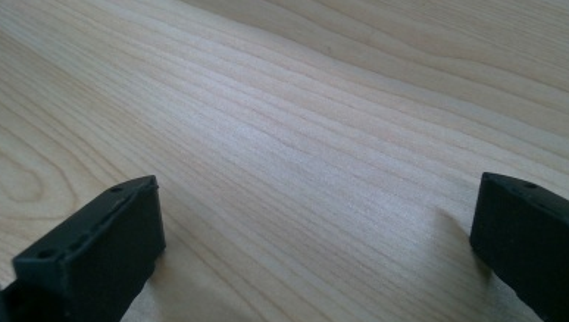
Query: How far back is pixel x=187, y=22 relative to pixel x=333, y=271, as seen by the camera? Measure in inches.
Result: Something like 1.9 inches.
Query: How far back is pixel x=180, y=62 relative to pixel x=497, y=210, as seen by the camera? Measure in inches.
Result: Something like 2.3 inches.
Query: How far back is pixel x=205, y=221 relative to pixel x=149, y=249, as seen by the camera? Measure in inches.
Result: Something like 1.0 inches.
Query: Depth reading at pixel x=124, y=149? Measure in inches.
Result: Roughly 4.6 inches.
